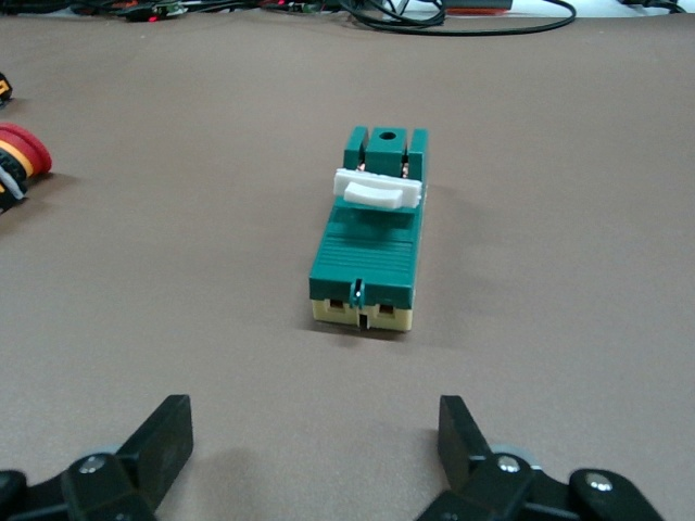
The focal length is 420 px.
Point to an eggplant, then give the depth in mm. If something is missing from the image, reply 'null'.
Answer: null
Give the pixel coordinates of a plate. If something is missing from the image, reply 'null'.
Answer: null
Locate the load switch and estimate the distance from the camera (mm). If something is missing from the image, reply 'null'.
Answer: (370, 231), 191 millimeters
